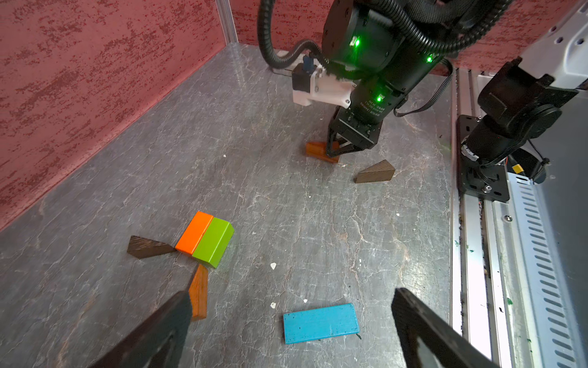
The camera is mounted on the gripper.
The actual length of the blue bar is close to 3.5 inches.
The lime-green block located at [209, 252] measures 1.5 inches across.
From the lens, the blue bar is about 9.9 inches away.
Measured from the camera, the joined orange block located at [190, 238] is 12.0 inches away.
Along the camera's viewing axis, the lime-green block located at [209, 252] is 11.5 inches out.
